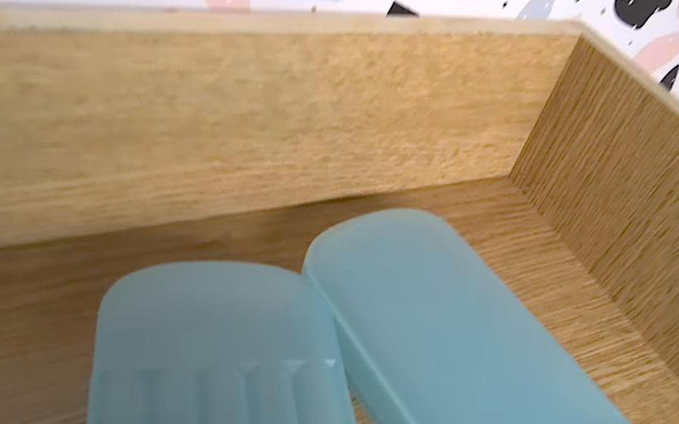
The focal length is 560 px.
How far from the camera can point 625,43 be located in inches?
16.88

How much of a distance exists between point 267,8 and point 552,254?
0.599ft

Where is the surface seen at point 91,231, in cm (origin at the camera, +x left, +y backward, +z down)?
(9.3, -21.0, 0.7)

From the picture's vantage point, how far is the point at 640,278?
230 mm

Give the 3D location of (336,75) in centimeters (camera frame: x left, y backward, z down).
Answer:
(0.1, -21.2, -4.7)

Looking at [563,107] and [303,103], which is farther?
[563,107]

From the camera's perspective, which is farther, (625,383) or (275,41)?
(625,383)

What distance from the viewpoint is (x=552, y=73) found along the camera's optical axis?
263mm

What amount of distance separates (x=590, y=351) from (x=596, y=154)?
0.079 metres

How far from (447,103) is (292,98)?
0.243 feet

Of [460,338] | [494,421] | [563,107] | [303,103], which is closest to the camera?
[494,421]

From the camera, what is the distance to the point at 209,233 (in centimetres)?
22.4

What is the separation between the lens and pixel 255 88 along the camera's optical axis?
200 mm

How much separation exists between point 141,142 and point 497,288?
136 millimetres

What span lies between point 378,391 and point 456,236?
7.6cm

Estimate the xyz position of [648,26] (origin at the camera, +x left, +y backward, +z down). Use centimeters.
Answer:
(-23.0, -42.7, -12.8)

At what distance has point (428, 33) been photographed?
0.217m

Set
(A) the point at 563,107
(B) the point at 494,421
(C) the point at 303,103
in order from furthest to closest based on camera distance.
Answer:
(A) the point at 563,107 > (C) the point at 303,103 > (B) the point at 494,421

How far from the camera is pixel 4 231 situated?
0.633 feet

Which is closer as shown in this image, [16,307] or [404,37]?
[16,307]

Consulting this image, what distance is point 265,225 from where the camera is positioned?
0.237 m

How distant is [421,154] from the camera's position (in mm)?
263
